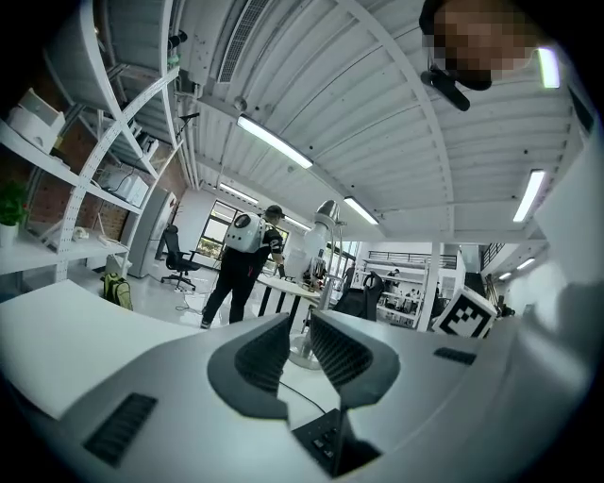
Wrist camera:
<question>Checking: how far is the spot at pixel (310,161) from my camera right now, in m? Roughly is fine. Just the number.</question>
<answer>1.94</answer>
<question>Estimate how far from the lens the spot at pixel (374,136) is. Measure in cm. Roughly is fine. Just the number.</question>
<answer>153</answer>
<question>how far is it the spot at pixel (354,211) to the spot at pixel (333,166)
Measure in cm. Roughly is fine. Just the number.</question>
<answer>168</answer>
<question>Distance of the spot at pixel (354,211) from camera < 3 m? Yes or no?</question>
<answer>no</answer>
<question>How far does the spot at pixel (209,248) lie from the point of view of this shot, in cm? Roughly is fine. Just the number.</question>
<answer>443</answer>
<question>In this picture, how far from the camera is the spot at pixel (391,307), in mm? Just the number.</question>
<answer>3329</answer>
